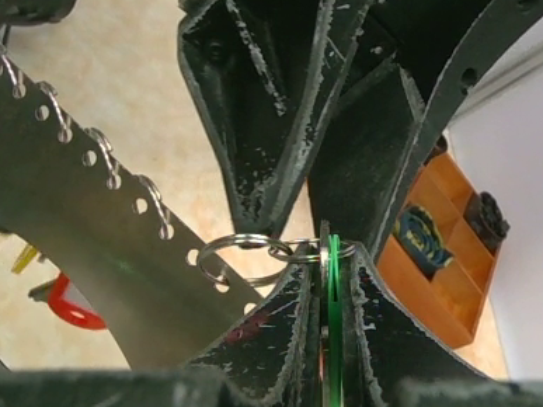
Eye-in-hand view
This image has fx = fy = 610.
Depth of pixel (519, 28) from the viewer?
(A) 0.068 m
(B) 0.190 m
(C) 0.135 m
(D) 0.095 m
B
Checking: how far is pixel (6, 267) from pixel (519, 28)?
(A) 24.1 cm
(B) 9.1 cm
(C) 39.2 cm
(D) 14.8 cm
C
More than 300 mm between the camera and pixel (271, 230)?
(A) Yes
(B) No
B
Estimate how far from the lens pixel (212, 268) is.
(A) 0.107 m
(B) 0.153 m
B
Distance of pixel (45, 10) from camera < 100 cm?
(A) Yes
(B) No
A
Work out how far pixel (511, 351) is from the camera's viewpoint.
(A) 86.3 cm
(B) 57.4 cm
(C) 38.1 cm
A
